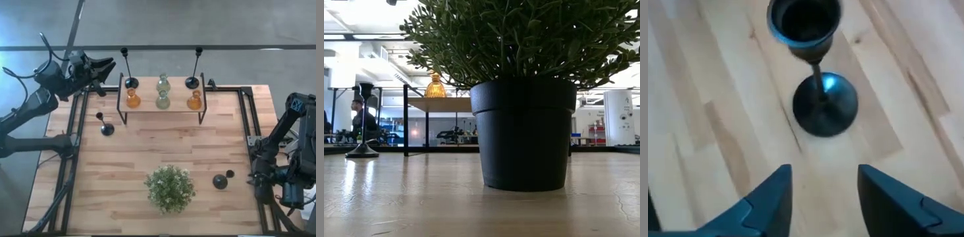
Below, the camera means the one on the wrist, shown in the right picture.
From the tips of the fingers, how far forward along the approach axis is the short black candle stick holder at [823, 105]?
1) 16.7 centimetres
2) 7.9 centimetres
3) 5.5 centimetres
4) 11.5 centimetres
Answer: 1
